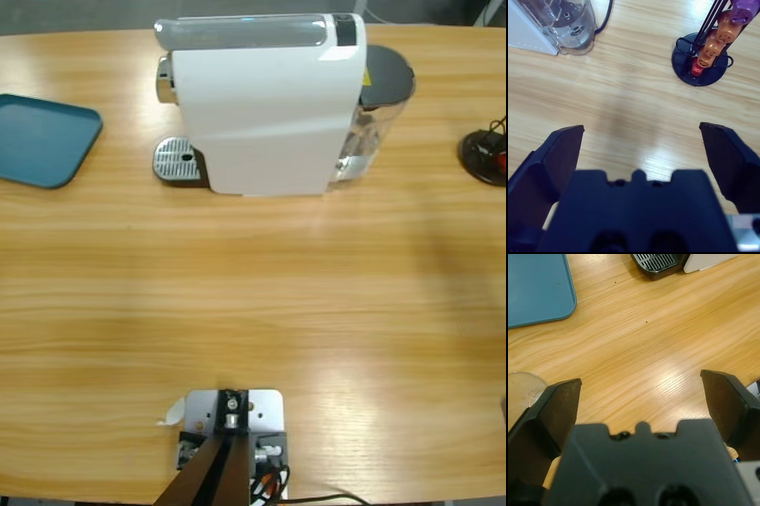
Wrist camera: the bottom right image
nearest to cam (the spot at (510, 332)|the spot at (739, 347)): the spot at (510, 332)
more remote of the spot at (671, 276) and the spot at (521, 461): the spot at (671, 276)
the spot at (670, 328) observed depth: 32 cm
